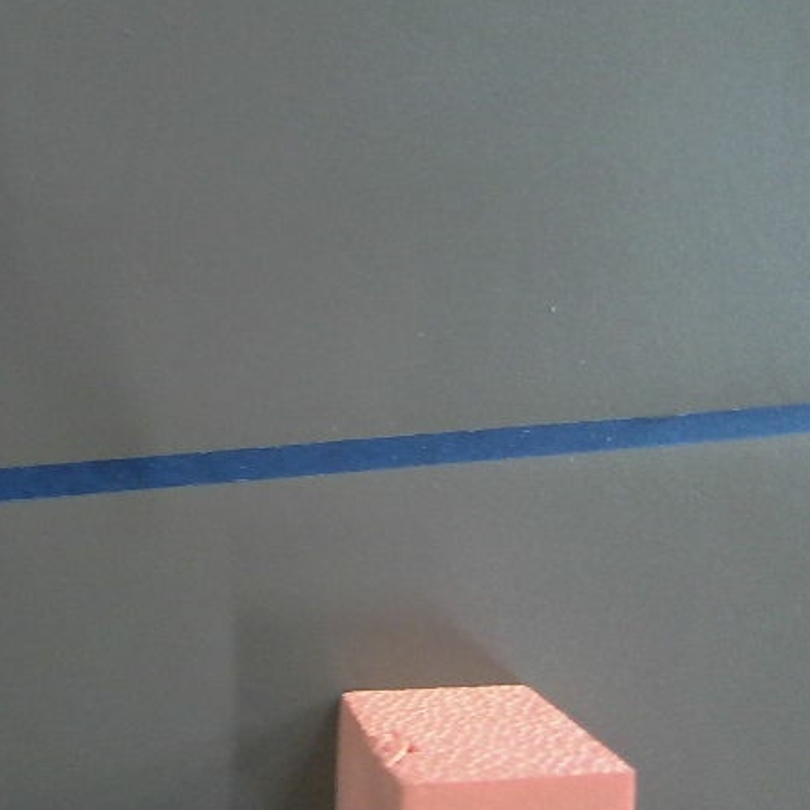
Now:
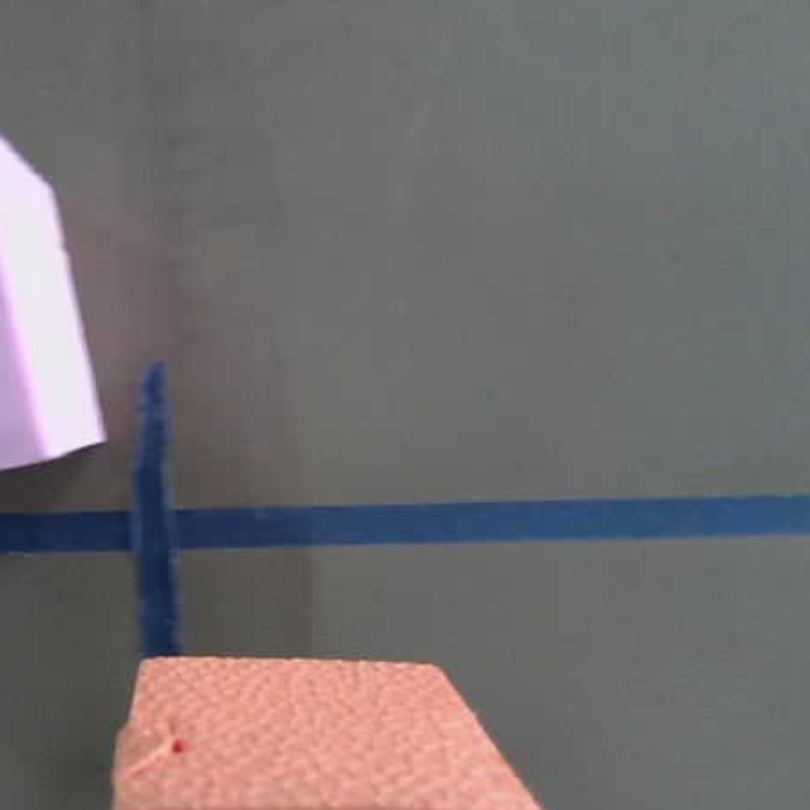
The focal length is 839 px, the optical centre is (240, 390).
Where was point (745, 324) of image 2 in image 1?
[241, 314]
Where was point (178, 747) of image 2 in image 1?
moved
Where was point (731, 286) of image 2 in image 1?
[227, 285]
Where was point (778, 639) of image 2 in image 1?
[284, 560]
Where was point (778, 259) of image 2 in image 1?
[264, 261]
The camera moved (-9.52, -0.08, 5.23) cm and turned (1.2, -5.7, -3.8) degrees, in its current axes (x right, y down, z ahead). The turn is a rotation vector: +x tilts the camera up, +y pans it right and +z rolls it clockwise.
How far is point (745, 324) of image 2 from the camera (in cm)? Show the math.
Same point in image 1: (241, 314)
Lens distortion: small
Corrected for the turn = (241, 314) rotated by (-1.2, 5.7, 3.8) degrees = (329, 334)
Shift in x = 329 - 745 = -416 px
Pixels from centre = 329 - 240 = 89 px
Depth = (focal length × move right - pixels from centre × move ahead) / shift = (839 × (-9.52) - 89 × 5.23) / (-416) = (-7987.28 - 465.47) / (-416) = -8452.75 / (-416) = 20.3 cm
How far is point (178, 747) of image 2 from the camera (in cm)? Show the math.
Same point in image 1: it moved, so can't triangulate
Depth ≈ 11.5 cm
